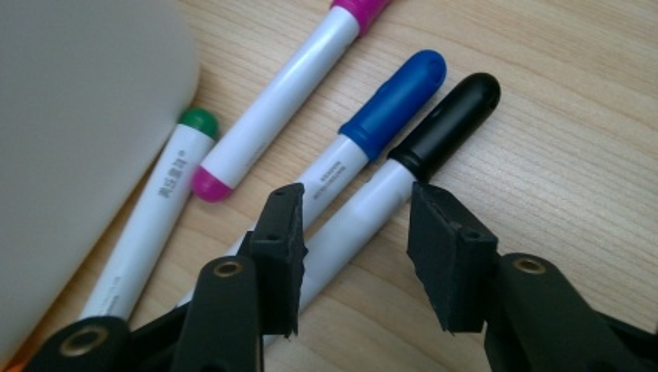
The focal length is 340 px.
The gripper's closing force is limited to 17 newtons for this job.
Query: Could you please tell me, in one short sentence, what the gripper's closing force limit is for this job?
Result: The closing force limit is 17 newtons.
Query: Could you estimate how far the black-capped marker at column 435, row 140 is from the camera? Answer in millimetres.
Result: approx. 114 mm
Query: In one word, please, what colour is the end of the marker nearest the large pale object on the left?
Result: Green
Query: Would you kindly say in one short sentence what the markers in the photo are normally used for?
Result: They are normally used for writing or drawing.
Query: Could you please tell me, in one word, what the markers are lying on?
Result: Table
